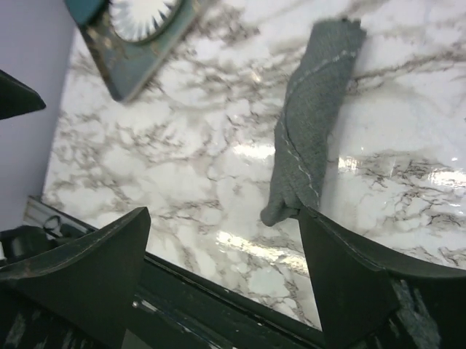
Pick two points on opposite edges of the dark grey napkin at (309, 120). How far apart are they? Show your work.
True size ~ 23.7 cm
Edges: (282, 219), (337, 20)
Size in pixels = sqrt((337 - 282)**2 + (219 - 20)**2) = 206 px
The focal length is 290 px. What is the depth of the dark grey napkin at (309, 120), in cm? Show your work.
Depth = focal length * true size / size in pixels = 290 * 23.7 / 206 = 33.4 cm
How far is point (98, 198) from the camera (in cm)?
59.0
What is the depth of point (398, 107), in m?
0.315
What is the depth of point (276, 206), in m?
0.325
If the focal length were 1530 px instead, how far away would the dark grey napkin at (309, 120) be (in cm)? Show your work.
Depth = focal length * true size / size in pixels = 1530 * 23.7 / 206 = 176.0 cm
